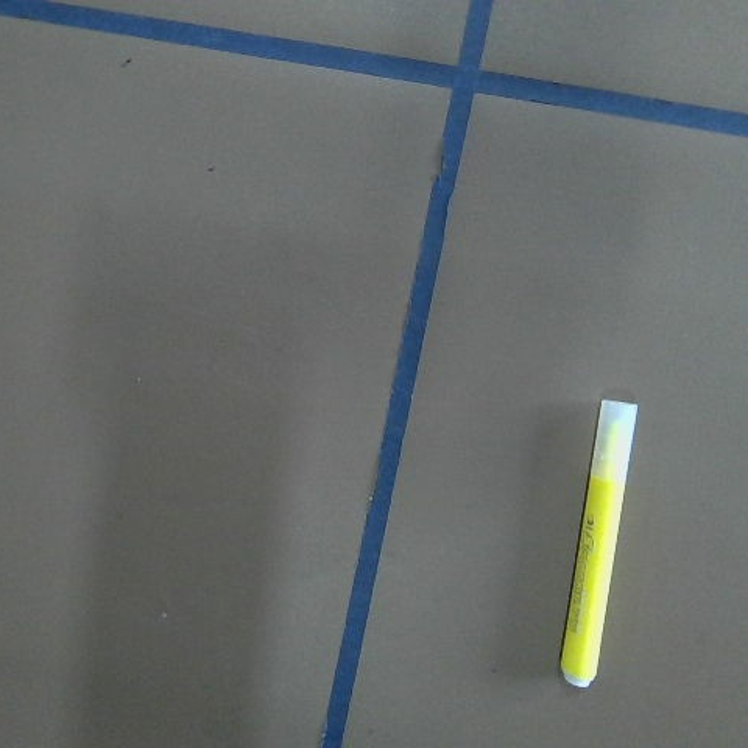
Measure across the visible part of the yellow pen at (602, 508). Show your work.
Real span ≈ 13.3 cm
Edge pixels: (575, 684), (619, 402)
Apparent span = sqrt((619 - 575)^2 + (684 - 402)^2) = 285 px
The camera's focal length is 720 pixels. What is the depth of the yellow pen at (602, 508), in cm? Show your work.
Depth = focal length * real span / apparent span = 720 * 13.3 / 285 = 33.6 cm
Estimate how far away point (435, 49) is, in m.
0.332
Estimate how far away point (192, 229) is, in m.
0.345
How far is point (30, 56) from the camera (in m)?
0.347
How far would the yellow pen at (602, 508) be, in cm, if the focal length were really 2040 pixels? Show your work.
Depth = focal length * real span / apparent span = 2040 * 13.3 / 285 = 95.2 cm
